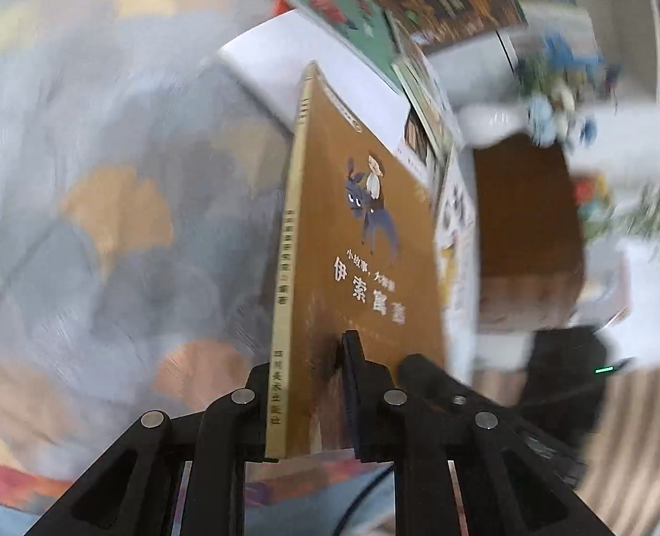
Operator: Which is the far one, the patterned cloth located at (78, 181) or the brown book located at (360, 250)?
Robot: The brown book is the farther one.
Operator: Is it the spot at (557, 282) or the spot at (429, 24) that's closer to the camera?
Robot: The spot at (429, 24) is the nearer one.
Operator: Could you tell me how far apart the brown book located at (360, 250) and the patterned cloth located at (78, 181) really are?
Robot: Just about 133 mm.
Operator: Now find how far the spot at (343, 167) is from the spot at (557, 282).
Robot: Somewhere around 611 mm.
